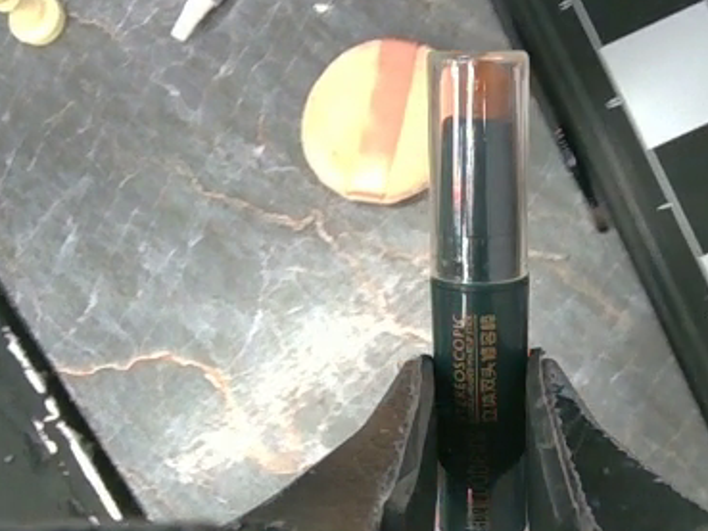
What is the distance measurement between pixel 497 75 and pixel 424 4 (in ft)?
0.629

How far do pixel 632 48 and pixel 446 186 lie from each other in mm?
143

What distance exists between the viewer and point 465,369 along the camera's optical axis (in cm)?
13.0

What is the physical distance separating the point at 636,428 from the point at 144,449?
0.569 ft

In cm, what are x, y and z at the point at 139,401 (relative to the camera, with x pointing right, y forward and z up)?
(-7.6, 31.5, -4.9)

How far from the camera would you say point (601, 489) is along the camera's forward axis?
83mm

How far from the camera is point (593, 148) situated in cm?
24.1

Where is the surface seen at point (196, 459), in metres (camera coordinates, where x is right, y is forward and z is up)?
(-0.054, 0.305, -0.069)

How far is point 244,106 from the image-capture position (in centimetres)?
32.2

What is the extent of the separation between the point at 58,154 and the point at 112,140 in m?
0.023

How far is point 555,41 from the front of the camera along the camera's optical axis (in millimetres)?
251

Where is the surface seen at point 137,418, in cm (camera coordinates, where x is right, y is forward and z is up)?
(-7.6, 31.4, -5.5)

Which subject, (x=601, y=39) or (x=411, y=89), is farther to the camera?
(x=411, y=89)

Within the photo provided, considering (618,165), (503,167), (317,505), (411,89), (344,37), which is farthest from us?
(344,37)

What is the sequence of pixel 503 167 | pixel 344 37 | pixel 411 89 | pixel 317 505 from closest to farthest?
pixel 317 505, pixel 503 167, pixel 411 89, pixel 344 37

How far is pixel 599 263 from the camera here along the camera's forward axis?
0.271 metres

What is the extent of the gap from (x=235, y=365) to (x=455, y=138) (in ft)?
0.639

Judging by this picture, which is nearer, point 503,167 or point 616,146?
point 503,167

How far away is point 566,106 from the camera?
0.808 feet

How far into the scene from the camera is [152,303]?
320mm

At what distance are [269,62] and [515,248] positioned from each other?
0.213 meters

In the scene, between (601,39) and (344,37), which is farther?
(344,37)

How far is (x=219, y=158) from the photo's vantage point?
321 mm
